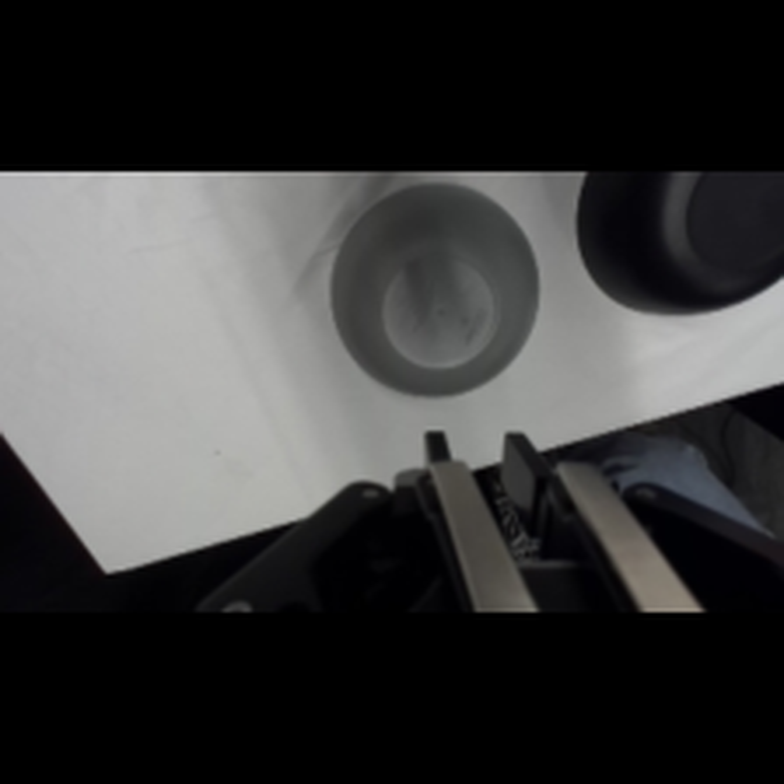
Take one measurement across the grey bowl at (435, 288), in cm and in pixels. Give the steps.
Actual span ≈ 15.7 cm
Edge pixels: (334, 290), (537, 290)
Span in pixels = 537 - 334 = 203 px
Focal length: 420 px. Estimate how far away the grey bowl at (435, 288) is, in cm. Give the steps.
Depth = focal length · actual span / span in pixels = 420 · 15.7 / 203 = 32.5 cm
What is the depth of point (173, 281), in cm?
35.8
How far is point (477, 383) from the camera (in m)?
0.334
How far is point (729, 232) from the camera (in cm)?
28.8
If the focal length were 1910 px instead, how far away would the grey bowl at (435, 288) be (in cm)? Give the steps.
Depth = focal length · actual span / span in pixels = 1910 · 15.7 / 203 = 147.7 cm
